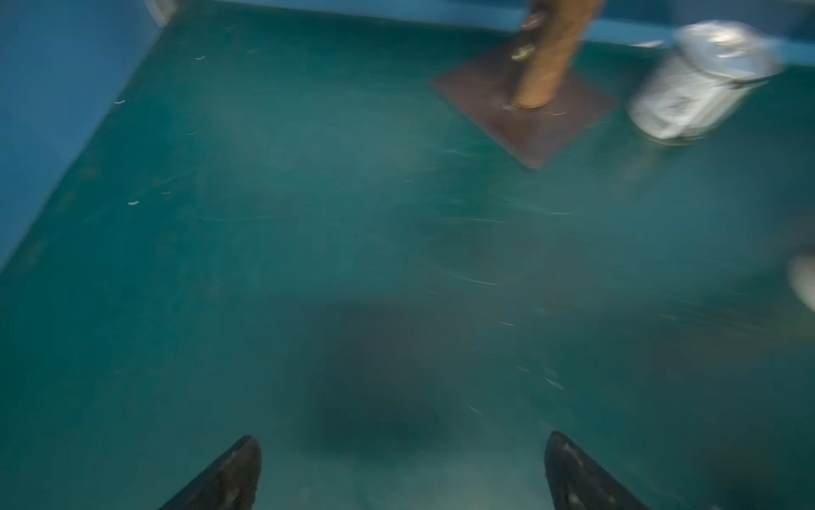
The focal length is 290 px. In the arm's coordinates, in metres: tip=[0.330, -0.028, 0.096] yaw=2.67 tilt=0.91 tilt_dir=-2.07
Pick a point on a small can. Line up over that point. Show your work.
Small can: at (723, 59)
Spot straight below the gripper: (398, 421)
Error right in the picture ≈ 0.256 m
Error up in the picture ≈ 0.243 m
Picture right, in the arm's axes = (cos(yaw), sin(yaw)) = (cos(2.67), sin(2.67)) = (-0.891, 0.454)
Picture up, in the arm's axes = (-sin(yaw), cos(yaw)) = (-0.454, -0.891)
Move = error right × picture right + error up × picture up = 0.256 × (-0.891, 0.454) + 0.243 × (-0.454, -0.891) = (-0.338, -0.100) m
Goal = tip + move = (0.330, -0.028) + (-0.338, -0.100) = (-0.008, -0.128) m
Distance to move = √((-0.338)² + (-0.100)²) = 0.352 m
Lined up before moving (within 0.02 m)? 0.352 ≥ 0.02, so no
